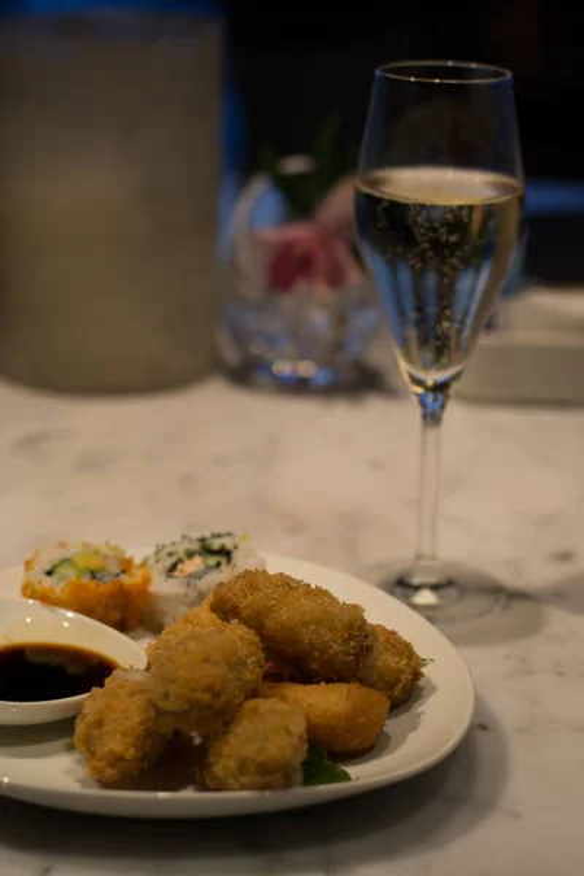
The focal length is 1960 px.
Q1. Please report the distance between the lens and the sparkling wine. Give it in inches.
A1. Around 28.6 inches.

Q2. what depth is the champagne flute at
Give it in inches.
A2. Maybe 28.6 inches.

Q3. The length of the champagne flute is what, in inches?
A3. About 8.2 inches.

